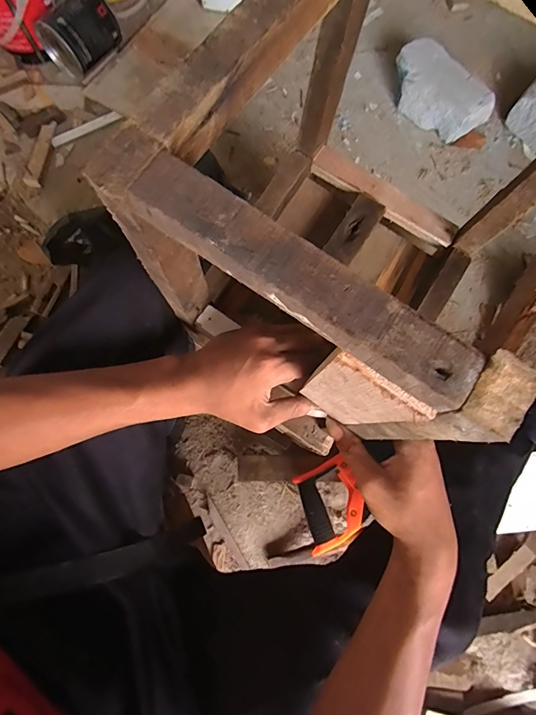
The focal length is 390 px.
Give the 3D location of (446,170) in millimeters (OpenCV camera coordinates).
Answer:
(370, -387, 814)

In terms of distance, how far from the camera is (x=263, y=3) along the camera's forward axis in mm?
193

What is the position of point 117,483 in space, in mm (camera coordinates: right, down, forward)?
(-145, 121, 378)

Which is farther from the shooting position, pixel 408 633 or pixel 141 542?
pixel 141 542

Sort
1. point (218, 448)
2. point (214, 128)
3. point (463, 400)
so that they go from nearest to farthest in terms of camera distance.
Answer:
point (463, 400) < point (214, 128) < point (218, 448)

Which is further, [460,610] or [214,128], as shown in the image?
[460,610]

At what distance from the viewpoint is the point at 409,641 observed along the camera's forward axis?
293 mm

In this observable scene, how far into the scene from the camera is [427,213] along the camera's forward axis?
1.363ft

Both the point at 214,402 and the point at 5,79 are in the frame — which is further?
the point at 5,79

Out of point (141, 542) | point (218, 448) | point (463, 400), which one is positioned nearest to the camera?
point (463, 400)

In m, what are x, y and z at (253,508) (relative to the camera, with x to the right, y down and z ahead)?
(-0.027, 0.271, 0.703)

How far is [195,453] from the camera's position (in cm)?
72.2

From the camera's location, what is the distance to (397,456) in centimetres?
32.4

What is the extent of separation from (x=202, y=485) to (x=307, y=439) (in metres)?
0.309

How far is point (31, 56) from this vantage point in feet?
2.703

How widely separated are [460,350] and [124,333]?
301 millimetres

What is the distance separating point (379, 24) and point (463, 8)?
20.1 centimetres

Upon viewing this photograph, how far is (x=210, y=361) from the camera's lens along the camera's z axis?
13.24 inches

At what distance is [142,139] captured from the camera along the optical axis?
0.175 metres

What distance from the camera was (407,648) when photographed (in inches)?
11.50

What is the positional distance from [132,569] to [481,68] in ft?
3.730

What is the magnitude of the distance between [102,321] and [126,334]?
2.4 centimetres

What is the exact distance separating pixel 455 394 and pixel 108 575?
1.126ft
